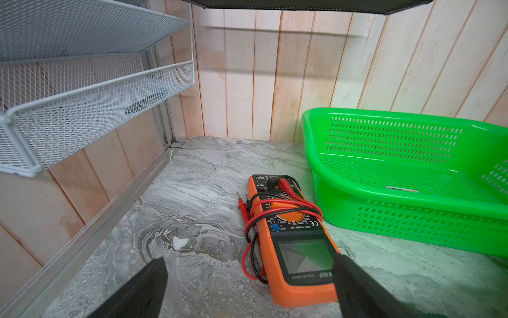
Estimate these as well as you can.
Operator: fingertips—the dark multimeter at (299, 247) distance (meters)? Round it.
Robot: That's about 0.11 meters.
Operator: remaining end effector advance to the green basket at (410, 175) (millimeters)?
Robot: Around 245 millimeters to go.
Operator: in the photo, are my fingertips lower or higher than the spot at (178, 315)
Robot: In the photo, the fingertips appear higher than the spot at (178, 315).
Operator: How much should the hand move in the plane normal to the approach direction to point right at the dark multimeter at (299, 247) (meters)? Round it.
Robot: Move 0.05 meters to the right and 0.07 meters down.
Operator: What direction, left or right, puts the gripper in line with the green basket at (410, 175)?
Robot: right
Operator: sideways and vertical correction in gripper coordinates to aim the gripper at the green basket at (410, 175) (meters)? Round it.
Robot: The sideways and vertical offset from the gripper's axis to the green basket at (410, 175) is 0.32 meters to the right and 0.09 meters down.
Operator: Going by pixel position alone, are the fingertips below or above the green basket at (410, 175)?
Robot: The fingertips appear below the green basket at (410, 175) in the photo.
